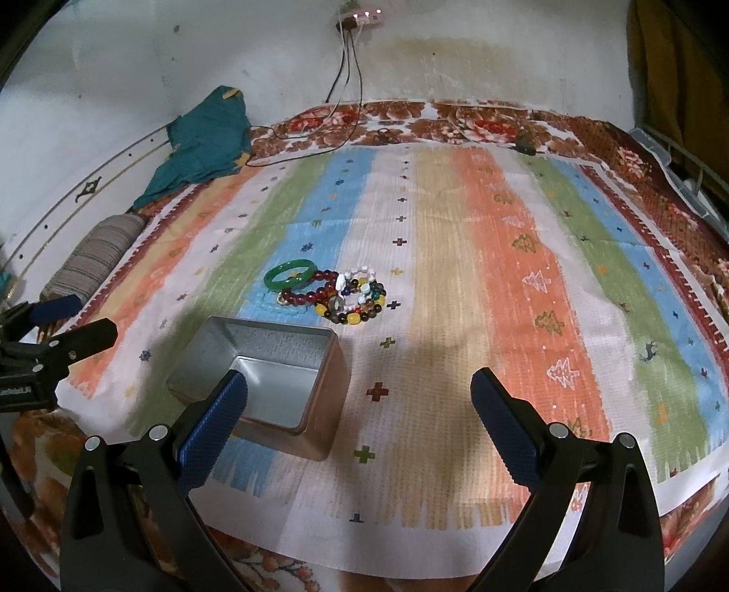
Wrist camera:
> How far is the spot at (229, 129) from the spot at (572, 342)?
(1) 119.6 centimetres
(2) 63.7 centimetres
1
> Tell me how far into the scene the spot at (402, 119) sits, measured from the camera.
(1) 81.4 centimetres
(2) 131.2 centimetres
1
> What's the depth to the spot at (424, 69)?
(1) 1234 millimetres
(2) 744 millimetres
2
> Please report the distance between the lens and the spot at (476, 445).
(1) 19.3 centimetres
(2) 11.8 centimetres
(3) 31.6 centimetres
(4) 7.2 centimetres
1
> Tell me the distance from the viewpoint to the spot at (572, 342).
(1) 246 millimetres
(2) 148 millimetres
1
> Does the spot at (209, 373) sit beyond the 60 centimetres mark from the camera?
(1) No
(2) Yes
1
